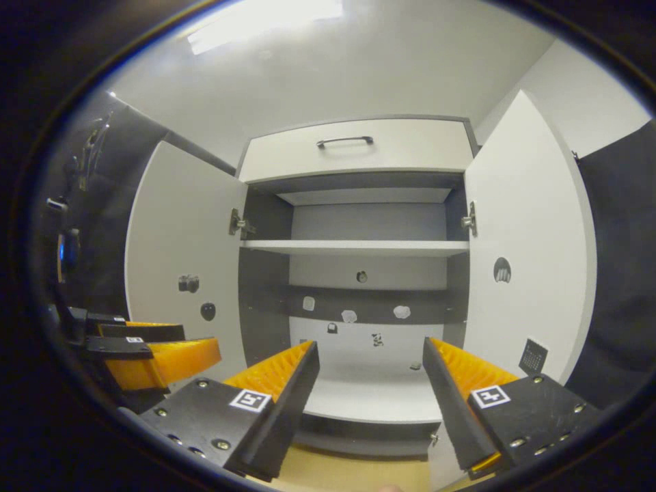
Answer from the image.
Which sits closer to the camera, the spot at (x=405, y=375) or the spot at (x=417, y=177), in this frame?

spot at (x=417, y=177)

Tell me how far into the scene the spot at (x=546, y=242) sits, measured from the camera. In centimeters, please. Digits only.

12.0

What distance separates the spot at (x=346, y=330) from the spot at (x=417, y=177)? In centimeters, please. Digits only.

49.8

